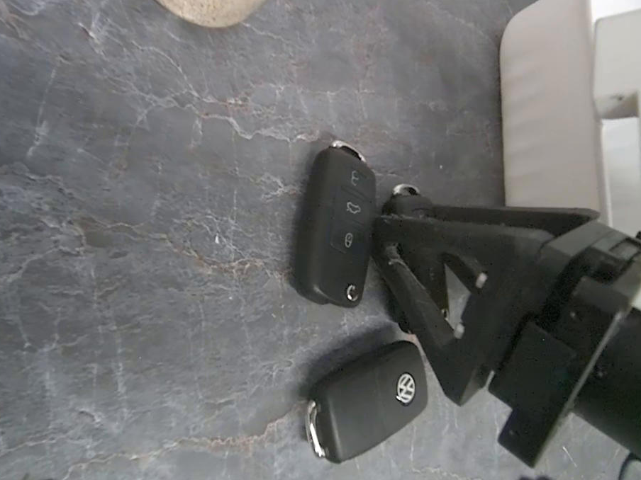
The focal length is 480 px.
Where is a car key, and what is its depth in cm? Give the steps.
Position in the image: (369, 398)
Edges: (347, 365), (387, 437)
Apparent size = √((387 - 347)² + (437 - 365)²) = 82 px
Actual size ≈ 3.5 cm
Distance from the camera = focal length × actual size / apparent size = 480 × 3.5 / 82 = 20.5 cm
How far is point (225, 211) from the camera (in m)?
0.186
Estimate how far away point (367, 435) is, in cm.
19.8
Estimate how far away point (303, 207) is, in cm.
20.5
